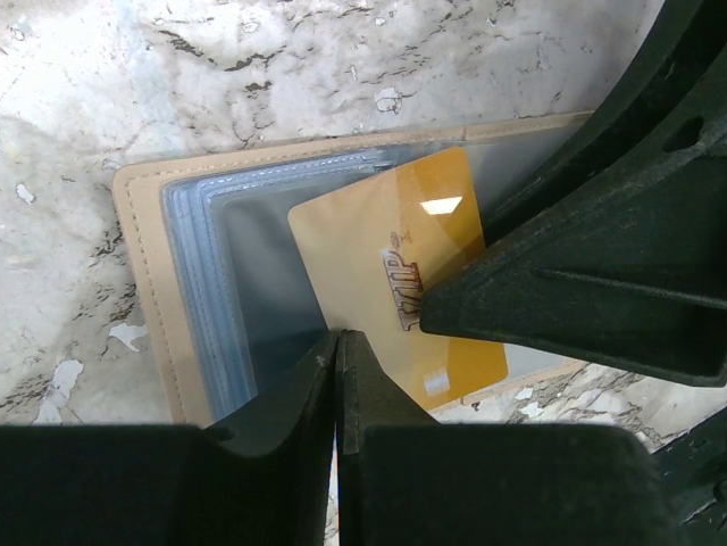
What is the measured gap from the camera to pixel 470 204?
152 mm

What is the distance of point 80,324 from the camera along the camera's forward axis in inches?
5.21

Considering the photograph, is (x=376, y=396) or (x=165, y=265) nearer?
(x=376, y=396)

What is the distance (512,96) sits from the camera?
164 mm

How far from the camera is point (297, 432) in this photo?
7.3cm

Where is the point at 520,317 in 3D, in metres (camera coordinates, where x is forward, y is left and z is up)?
(0.142, -0.045, -0.013)

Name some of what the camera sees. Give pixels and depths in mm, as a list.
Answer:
- gold credit card (378, 251): 147 mm

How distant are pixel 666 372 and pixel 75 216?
0.525 feet

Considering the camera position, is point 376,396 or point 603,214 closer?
point 376,396

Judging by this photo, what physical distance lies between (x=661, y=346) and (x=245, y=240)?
0.118m

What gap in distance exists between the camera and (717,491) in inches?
11.83

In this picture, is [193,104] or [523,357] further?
[523,357]

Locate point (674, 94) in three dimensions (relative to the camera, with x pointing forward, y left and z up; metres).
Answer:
(0.129, -0.082, 0.047)

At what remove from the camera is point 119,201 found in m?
0.124

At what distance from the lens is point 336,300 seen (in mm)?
148

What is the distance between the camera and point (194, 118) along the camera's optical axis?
0.423 ft

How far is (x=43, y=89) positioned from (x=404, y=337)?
0.385 ft

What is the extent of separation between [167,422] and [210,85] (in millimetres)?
99
